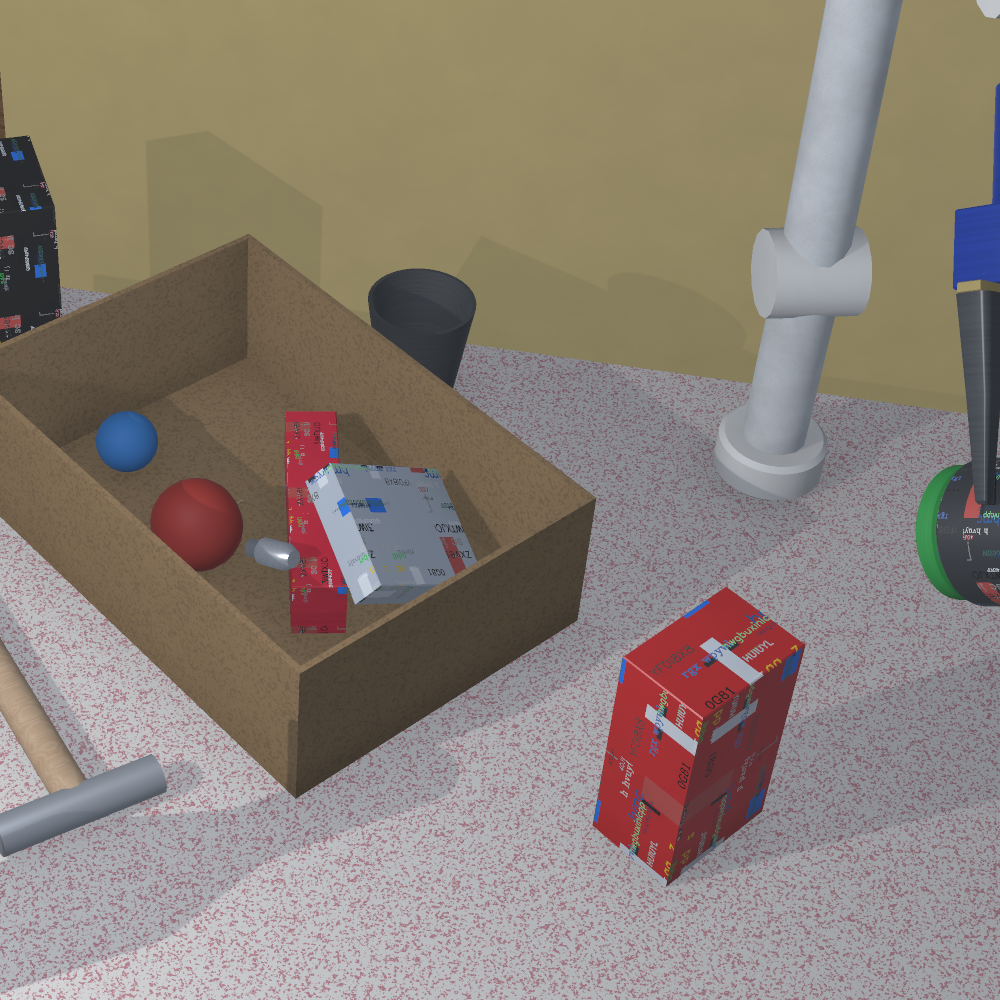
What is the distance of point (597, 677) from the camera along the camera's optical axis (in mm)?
1500

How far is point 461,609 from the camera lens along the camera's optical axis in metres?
1.413

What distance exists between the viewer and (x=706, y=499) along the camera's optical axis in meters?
1.647

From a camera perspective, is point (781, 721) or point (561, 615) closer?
point (781, 721)

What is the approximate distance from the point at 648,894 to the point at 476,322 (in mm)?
786

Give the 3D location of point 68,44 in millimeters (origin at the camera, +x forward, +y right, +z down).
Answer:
(1869, -377, -398)

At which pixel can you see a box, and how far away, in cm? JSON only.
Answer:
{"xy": [306, 529], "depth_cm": 151.2}

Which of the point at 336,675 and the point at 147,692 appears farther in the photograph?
the point at 147,692

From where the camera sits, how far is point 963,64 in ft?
5.840

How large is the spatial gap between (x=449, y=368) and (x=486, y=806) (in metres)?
0.405

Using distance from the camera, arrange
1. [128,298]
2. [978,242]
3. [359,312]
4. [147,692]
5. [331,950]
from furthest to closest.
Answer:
[359,312] > [128,298] > [147,692] > [331,950] > [978,242]

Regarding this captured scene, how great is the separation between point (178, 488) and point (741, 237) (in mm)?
647

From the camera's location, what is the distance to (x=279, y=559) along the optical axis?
4.825 feet

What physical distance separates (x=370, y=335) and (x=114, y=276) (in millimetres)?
542

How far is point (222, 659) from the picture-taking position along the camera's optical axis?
1.390 meters

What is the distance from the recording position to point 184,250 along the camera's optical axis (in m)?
2.003

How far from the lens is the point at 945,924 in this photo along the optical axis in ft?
4.485

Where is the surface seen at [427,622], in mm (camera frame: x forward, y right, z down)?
(1391, -47, 80)
